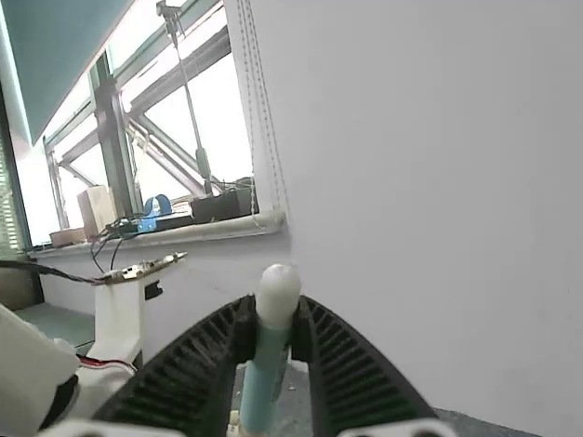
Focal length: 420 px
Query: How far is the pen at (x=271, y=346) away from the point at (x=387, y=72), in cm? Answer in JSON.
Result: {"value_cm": 43}
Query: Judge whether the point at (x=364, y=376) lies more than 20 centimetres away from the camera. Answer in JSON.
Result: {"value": false}
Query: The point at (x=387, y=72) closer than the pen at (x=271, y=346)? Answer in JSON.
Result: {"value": false}
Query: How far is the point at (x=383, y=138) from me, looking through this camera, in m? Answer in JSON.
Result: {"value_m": 0.50}
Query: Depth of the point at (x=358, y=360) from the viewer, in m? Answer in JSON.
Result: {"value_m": 0.09}
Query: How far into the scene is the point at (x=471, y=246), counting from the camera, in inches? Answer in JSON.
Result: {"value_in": 18}
